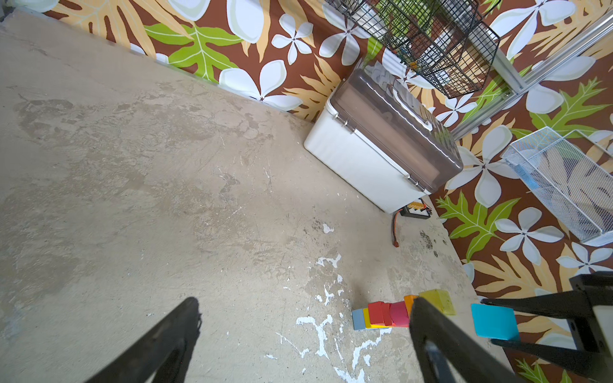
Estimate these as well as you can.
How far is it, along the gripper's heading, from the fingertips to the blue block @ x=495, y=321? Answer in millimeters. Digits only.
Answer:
81
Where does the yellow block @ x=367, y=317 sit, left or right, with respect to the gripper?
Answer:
right
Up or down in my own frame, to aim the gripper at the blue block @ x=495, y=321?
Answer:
down
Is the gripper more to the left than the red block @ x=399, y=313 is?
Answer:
Yep
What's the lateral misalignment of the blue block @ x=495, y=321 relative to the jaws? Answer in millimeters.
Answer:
right: 204
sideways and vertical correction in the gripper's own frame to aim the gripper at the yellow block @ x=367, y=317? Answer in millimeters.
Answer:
right: 109, then down: 260
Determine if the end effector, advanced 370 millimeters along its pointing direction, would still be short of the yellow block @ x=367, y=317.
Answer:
Nope
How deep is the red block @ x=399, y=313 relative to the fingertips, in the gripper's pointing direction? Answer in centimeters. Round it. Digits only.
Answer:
14
